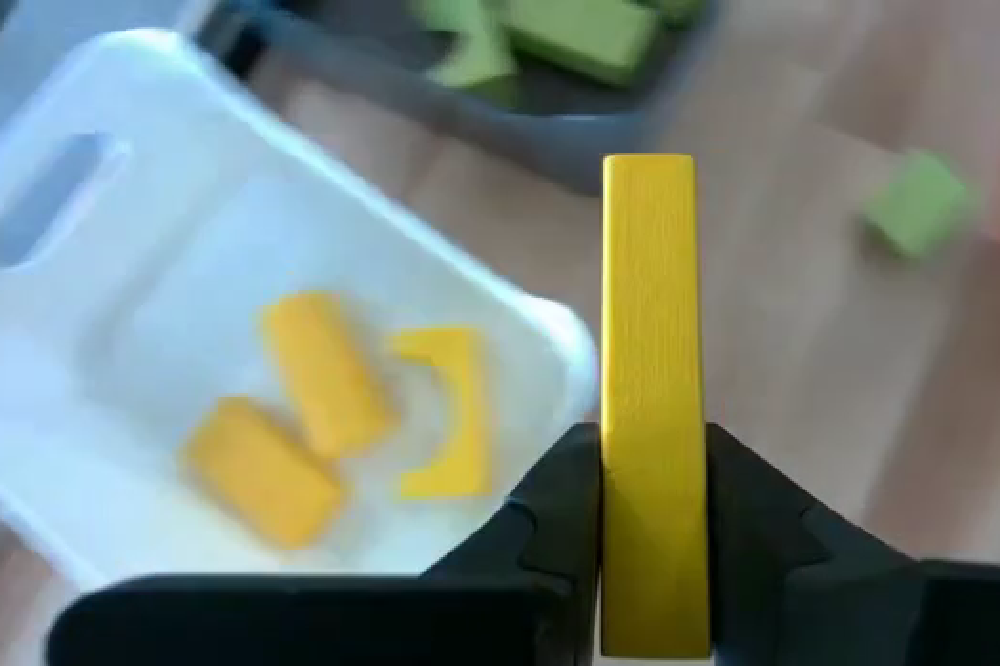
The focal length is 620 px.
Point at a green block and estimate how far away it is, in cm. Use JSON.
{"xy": [916, 208], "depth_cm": 24.1}
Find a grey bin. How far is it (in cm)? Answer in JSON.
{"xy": [327, 44], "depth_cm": 23.1}
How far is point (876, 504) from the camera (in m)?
0.242
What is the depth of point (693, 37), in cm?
27.2
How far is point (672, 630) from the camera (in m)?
0.084
